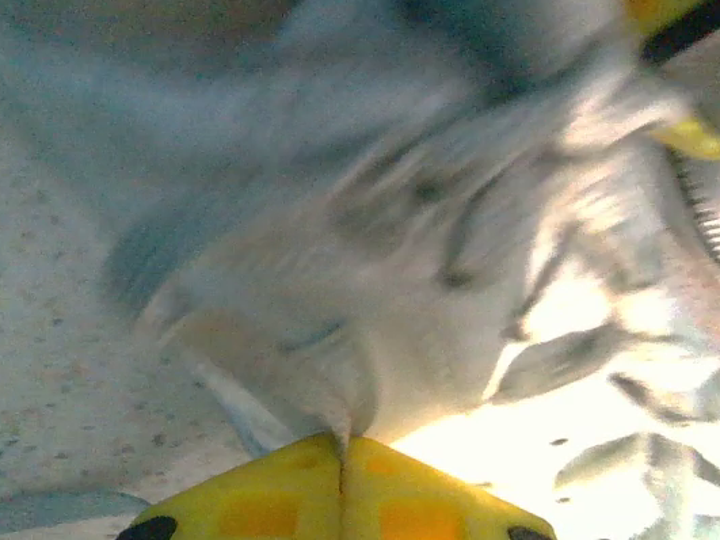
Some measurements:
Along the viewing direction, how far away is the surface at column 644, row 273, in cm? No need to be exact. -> 17cm
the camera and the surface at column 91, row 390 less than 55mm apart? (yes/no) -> no
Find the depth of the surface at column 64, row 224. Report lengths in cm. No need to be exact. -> 14cm
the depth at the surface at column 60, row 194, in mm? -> 137mm
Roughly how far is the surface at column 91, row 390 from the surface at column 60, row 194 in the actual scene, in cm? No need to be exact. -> 5cm
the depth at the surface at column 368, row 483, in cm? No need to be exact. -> 7cm
